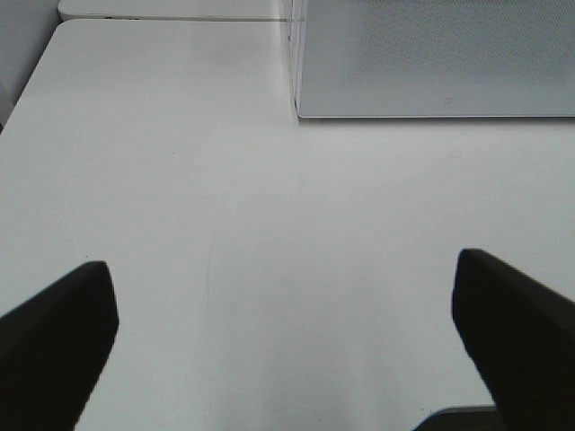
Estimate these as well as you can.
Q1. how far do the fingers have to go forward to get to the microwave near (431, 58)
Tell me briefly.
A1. Looks like 39.2 cm.

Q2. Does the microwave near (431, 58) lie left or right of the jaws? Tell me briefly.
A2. Confirmed: right.

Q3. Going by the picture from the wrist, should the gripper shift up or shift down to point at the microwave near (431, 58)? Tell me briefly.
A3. Up.

